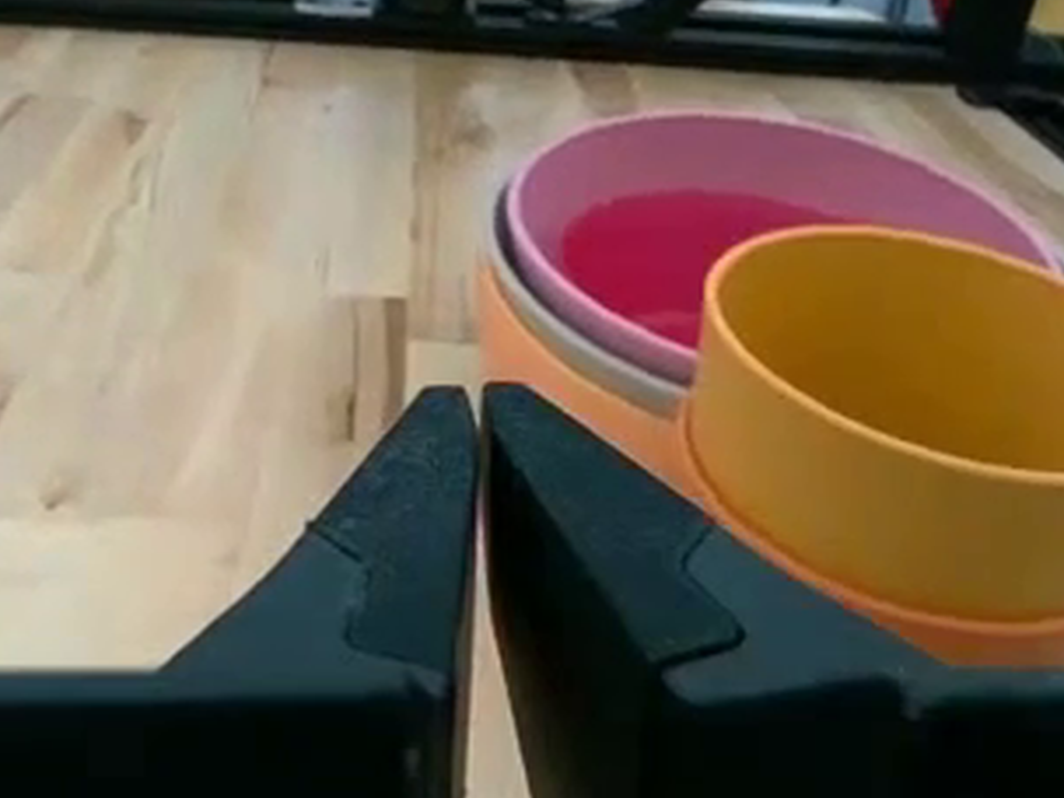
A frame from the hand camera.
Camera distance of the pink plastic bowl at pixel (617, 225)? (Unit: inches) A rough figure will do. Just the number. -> 15
